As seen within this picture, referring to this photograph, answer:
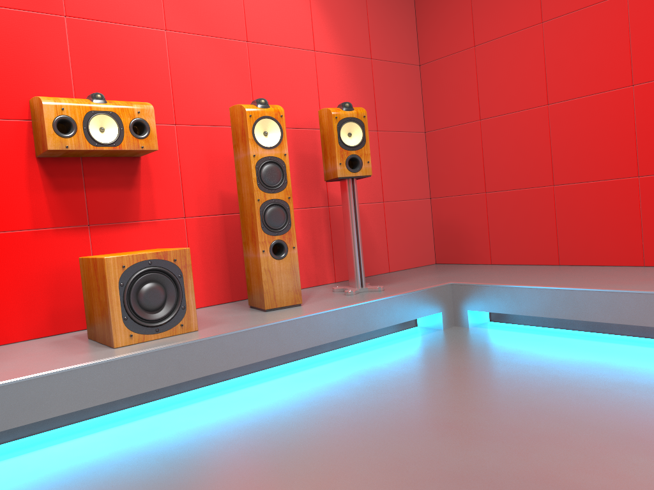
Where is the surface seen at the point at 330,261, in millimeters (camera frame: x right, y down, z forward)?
(23, 106, 3682)

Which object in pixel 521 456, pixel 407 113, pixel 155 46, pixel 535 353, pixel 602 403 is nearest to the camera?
pixel 521 456

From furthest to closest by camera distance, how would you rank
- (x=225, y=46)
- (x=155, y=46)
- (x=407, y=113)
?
(x=407, y=113) → (x=225, y=46) → (x=155, y=46)

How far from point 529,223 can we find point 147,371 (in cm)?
260

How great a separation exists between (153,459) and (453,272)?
2.45 metres

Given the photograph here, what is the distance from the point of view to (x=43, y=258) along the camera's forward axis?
2620 millimetres

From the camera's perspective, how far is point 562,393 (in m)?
1.97

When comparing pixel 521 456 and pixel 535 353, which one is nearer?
pixel 521 456

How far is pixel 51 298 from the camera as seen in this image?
104 inches

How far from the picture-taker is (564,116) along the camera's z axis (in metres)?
3.42

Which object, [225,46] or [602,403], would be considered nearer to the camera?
[602,403]

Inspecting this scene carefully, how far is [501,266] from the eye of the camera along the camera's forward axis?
12.4 feet

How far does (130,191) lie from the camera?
9.44ft

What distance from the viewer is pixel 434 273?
3738 millimetres

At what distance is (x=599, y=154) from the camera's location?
3283 millimetres

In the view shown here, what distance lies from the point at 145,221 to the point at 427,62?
2438 mm

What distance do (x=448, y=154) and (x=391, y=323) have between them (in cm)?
171

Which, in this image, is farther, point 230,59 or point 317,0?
point 317,0

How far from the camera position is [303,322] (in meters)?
2.56

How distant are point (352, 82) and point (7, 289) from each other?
2.44 metres

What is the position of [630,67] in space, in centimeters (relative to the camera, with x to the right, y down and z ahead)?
(166, -97, 310)

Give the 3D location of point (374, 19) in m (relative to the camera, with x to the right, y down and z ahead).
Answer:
(0.33, -1.58, 3.96)

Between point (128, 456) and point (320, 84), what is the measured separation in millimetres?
2600
